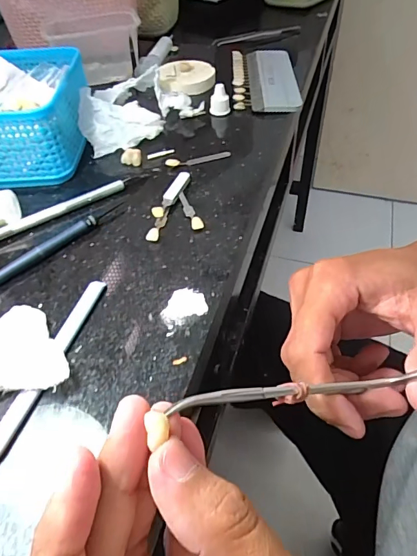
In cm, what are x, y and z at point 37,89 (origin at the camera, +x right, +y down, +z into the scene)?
(-15.1, -16.6, 35.1)

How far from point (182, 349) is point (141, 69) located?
358 mm

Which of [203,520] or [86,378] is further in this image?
[86,378]

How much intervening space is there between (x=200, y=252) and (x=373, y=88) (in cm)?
114.8

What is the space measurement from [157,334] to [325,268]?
0.10m

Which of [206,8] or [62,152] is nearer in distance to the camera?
[62,152]

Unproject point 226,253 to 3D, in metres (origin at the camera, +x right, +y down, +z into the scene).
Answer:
(0.012, -0.017, 0.273)

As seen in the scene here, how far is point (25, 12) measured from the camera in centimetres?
47.6

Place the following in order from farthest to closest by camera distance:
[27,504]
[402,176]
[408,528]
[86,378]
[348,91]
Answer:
[402,176] > [348,91] > [408,528] > [86,378] > [27,504]

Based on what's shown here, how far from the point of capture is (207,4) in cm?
67.1

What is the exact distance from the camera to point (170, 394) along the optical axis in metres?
0.21

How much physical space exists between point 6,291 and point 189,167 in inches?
6.77

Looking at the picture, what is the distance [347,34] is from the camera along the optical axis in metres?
0.99

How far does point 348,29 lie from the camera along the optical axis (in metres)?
0.98

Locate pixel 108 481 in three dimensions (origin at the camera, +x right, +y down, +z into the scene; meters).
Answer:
(-0.028, 0.057, 0.117)

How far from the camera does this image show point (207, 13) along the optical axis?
2.276ft

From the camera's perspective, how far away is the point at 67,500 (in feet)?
0.34

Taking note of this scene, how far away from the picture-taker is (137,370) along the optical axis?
218 mm

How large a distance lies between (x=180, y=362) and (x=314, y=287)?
0.08m

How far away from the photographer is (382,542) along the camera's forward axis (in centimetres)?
39.0

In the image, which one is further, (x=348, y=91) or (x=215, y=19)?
(x=348, y=91)

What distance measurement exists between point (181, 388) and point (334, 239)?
136.9 centimetres

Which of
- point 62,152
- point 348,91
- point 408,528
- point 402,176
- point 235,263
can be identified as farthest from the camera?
point 402,176
